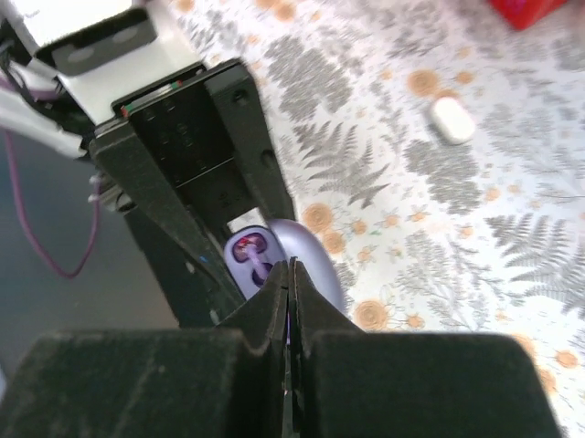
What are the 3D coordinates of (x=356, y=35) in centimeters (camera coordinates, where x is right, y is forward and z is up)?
(9.4, 52.5, 27.7)

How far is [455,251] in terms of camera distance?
0.455m

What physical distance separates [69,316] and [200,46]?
46.8 centimetres

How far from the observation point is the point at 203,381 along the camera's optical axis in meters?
0.032

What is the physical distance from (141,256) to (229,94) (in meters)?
0.434

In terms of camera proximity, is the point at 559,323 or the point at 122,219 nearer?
the point at 559,323

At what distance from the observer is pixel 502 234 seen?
449 millimetres

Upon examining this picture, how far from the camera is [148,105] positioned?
0.530 feet

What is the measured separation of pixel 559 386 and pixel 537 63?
0.408 meters

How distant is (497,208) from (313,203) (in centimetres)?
23.7

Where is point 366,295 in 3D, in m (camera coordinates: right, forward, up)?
(0.095, 0.467, -0.094)

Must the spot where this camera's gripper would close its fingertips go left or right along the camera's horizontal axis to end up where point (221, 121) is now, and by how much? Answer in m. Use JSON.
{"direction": "left", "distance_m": 0.035}

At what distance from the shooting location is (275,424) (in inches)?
2.93

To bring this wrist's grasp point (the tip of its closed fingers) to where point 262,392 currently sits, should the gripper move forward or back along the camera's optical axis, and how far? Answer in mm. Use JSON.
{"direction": "back", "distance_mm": 94}

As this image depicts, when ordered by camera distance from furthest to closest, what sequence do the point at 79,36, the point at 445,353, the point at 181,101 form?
the point at 181,101 → the point at 79,36 → the point at 445,353

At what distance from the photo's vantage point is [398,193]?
0.479m

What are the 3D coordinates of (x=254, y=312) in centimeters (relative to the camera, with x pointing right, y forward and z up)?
(-1.0, 9.1, -2.3)

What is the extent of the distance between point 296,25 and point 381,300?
42.6 centimetres

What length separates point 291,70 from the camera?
53.6 cm

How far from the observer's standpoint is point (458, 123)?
459 mm

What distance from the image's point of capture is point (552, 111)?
0.460 metres

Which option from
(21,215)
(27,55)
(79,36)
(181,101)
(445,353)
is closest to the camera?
(445,353)

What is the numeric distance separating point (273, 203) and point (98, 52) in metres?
0.101

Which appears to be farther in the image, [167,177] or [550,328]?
[550,328]

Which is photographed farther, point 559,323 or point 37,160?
point 37,160

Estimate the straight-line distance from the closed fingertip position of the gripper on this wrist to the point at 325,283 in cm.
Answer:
2.4

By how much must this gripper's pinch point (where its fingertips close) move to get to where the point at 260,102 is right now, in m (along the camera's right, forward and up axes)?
(-0.014, 0.021, 0.076)
